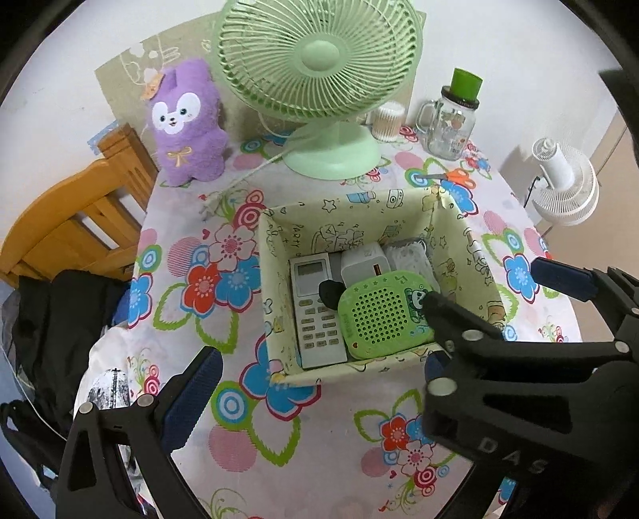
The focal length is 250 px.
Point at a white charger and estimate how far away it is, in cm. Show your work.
Pixel: (364, 264)
Edges: (340, 271), (384, 254)
Size in pixels = sqrt((384 - 340)^2 + (271 - 254)^2) = 47 px
True size: about 4.6 cm
Depth = focal length * true size / size in pixels = 250 * 4.6 / 47 = 24.5 cm
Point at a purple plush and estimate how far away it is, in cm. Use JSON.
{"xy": [184, 124], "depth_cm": 27.6}
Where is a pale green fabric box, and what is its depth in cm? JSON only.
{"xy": [276, 304], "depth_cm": 18.2}
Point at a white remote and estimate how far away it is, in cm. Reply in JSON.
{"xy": [316, 315], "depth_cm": 24.2}
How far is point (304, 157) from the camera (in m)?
0.36
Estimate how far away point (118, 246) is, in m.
0.53
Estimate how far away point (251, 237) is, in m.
0.32
